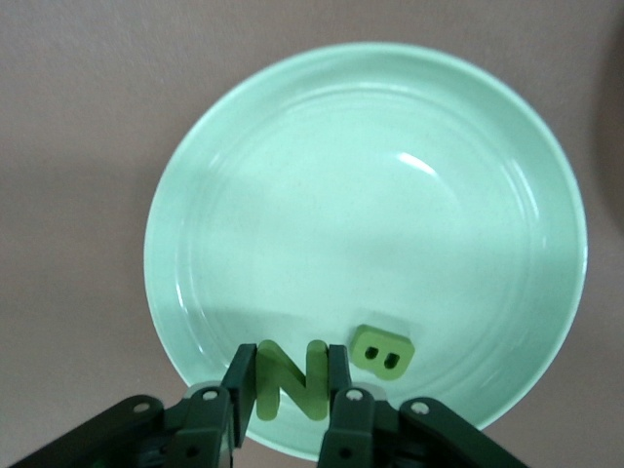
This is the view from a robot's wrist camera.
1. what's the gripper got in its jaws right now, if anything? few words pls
a green letter N
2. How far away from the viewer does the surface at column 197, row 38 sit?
170 millimeters
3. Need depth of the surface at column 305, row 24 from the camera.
169 millimeters
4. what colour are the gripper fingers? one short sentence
The gripper fingers are black.
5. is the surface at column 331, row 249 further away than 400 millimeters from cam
no
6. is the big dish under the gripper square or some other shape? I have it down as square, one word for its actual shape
Round
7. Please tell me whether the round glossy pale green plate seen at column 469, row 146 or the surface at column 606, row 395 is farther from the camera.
the surface at column 606, row 395
